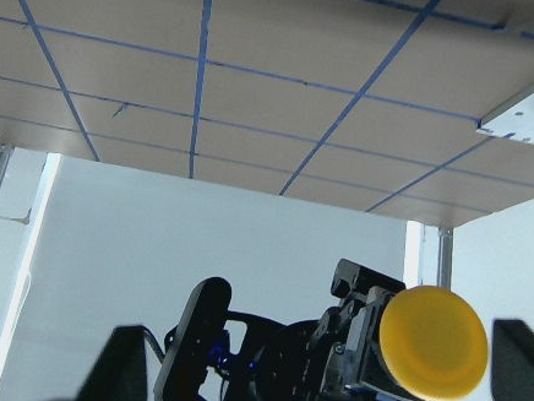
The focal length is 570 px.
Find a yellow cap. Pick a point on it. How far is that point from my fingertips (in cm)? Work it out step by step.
Where the fingertips would meet: at (315, 335), depth: about 16.0 cm
Yellow cap: at (432, 335), depth: about 25.2 cm
Ahead = object depth - fingertip depth = 25.2 - 16.0 = 9.2 cm
Right of the fingertips: about 5.9 cm
Down from the fingertips: about 3.3 cm
Distance = sqrt(ahead^2 + right^2 + down^2) = sqrt(9.2^2 + 5.9^2 + 3.3^2) = 11.4 cm
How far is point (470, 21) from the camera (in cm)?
63.5
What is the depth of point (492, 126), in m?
0.86
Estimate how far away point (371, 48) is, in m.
0.72
